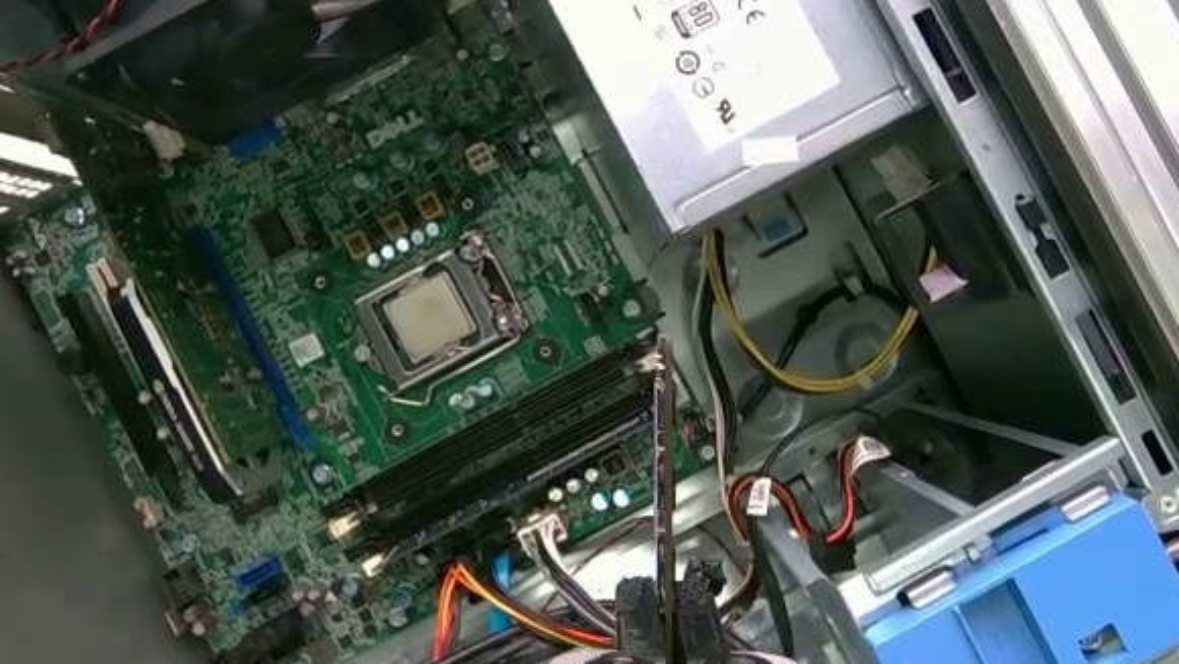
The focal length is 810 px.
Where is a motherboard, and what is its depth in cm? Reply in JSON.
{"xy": [354, 329], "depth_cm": 36.0}
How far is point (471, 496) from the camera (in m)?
0.353
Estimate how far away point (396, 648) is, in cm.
35.3
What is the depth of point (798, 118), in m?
0.223
